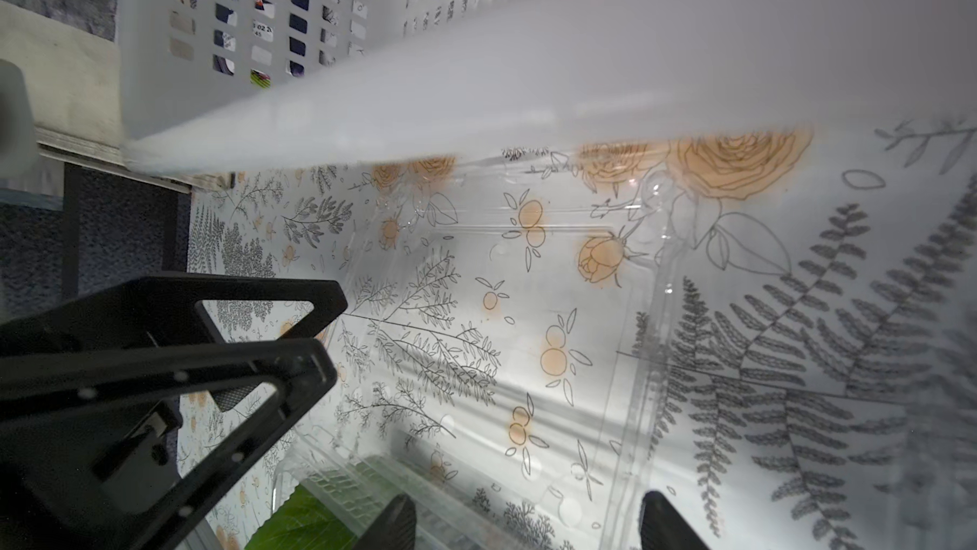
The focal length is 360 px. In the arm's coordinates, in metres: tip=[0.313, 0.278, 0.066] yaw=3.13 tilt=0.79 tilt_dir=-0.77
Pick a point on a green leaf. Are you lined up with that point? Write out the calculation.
Green leaf: at (303, 538)
Where the gripper would land if lowered vertically: (607, 454)
Offset right in the picture: about -0.112 m
Offset up in the picture: about -0.039 m
Picture right, in the arm's axes = (cos(yaw), sin(yaw)) = (cos(3.13), sin(3.13)) = (-1.000, 0.012)
Picture up, in the arm's axes = (-sin(yaw), cos(yaw)) = (-0.012, -1.000)
Move = offset right * picture right + offset up * picture up = -0.112 * (-1.000, 0.012) + (-0.039) * (-0.012, -1.000) = (0.112, 0.038) m
New position = tip + move = (0.313, 0.278) + (0.112, 0.038) = (0.425, 0.316) m
Length of the move = sqrt(0.112^2 + 0.038^2) = 0.118 m
Lined up (within 0.02 m)? 0.118 >= 0.02, so no
